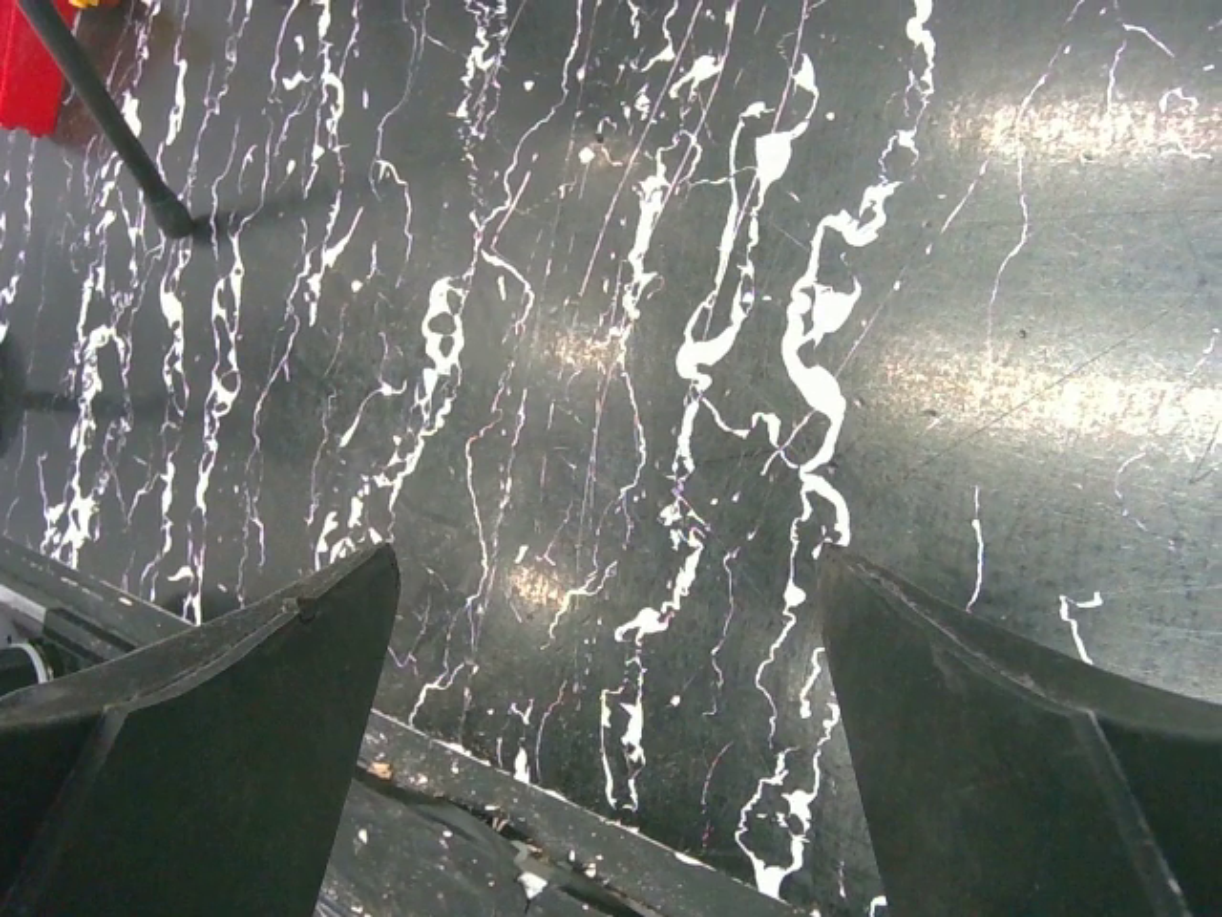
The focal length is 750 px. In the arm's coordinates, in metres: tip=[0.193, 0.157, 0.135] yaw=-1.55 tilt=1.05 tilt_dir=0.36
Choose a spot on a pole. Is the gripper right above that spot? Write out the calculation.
Pole: pixel (142, 167)
Going straight down, the gripper lands at: (787, 553)
Gap right in the image: about -0.334 m
Gap up in the image: about 0.202 m
Image right, in the arm's axes = (cos(yaw), sin(yaw)) = (cos(-1.55), sin(-1.55)) = (0.021, -1.000)
Image up, in the arm's axes = (-sin(yaw), cos(yaw)) = (1.000, 0.021)
Move = gap right * image right + gap up * image up = -0.334 * (0.021, -1.000) + 0.202 * (1.000, 0.021) = (0.195, 0.338) m
Target = tip + move = (0.193, 0.157) + (0.195, 0.338) = (0.388, 0.495) m
Distance to move = sqrt(0.195^2 + 0.338^2) = 0.390 m
Lined up (within 0.02 m)? 0.390 >= 0.02, so no
